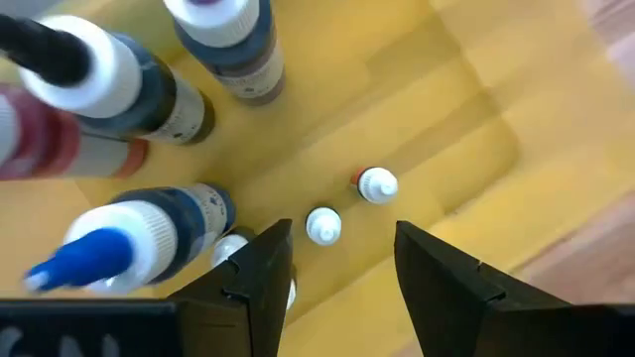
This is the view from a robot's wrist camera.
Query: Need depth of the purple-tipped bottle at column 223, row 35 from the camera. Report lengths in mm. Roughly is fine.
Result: The camera is 100 mm from the purple-tipped bottle at column 223, row 35.
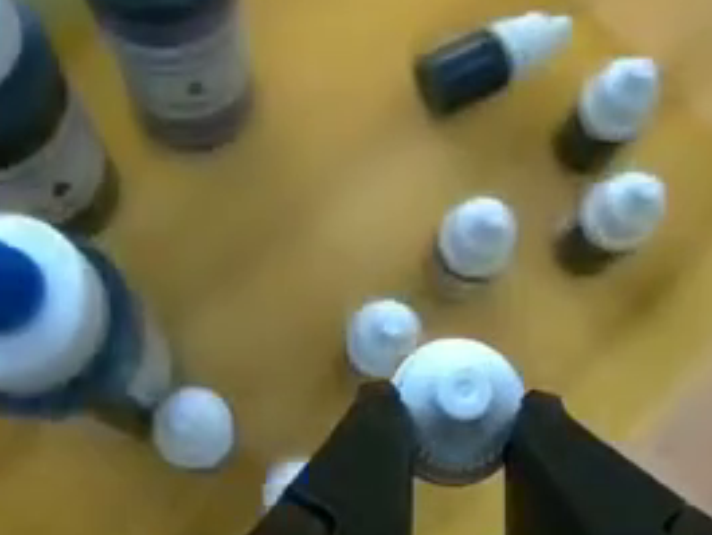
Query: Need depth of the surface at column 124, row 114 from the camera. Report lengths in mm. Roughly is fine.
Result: The camera is 251 mm from the surface at column 124, row 114.
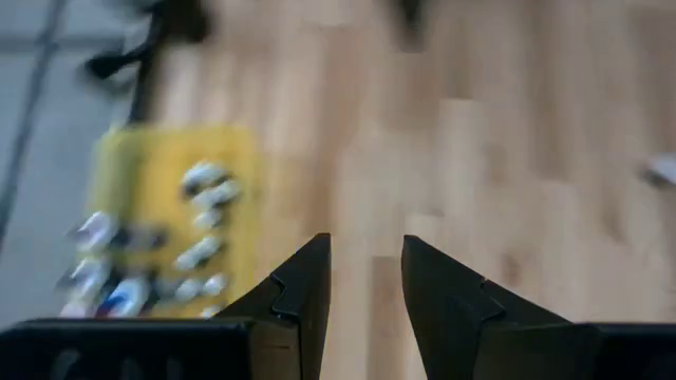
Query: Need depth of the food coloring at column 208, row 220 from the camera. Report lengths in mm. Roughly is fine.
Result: The camera is 429 mm from the food coloring at column 208, row 220.
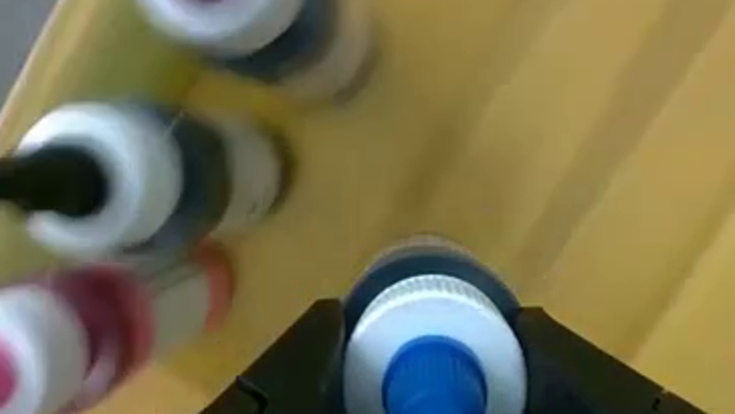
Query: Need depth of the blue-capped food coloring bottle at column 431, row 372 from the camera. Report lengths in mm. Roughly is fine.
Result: The camera is 82 mm from the blue-capped food coloring bottle at column 431, row 372.
